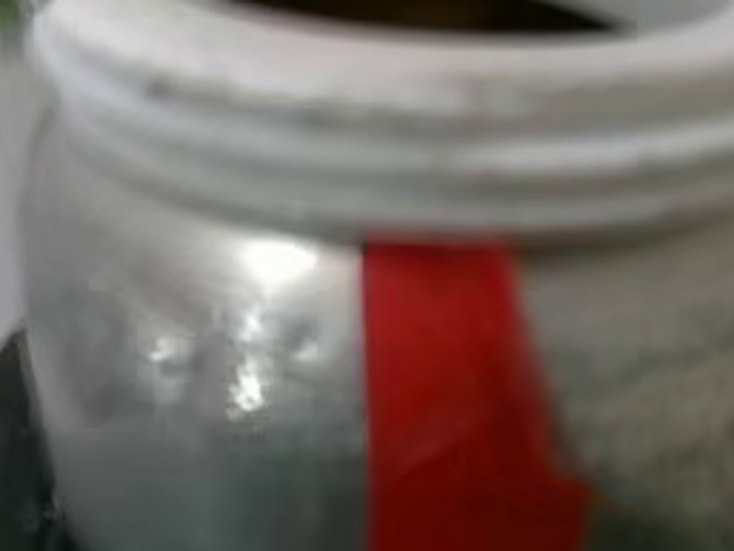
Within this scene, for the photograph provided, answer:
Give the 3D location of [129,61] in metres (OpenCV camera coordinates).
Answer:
(-0.011, -0.010, 0.053)

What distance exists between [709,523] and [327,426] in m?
0.021

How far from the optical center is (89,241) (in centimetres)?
5.8

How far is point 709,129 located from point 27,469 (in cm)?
4.2

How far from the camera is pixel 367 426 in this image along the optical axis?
0.176 ft

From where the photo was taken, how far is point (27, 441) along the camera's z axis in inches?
2.65

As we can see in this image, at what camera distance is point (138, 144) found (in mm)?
55

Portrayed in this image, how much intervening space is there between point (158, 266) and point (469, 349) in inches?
0.63

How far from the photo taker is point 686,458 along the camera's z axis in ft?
0.190

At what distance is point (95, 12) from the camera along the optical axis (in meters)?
0.055

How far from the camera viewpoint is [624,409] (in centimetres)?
5.6

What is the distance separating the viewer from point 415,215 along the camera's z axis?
5.4 centimetres

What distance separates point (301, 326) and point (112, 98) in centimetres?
1.5

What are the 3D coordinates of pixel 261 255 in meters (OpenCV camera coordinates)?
(-0.005, -0.001, 0.055)

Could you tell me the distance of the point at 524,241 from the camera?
0.055 m

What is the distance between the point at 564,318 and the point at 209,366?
0.017 m

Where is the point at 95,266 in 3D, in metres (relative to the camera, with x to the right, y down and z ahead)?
(-0.014, 0.000, 0.058)
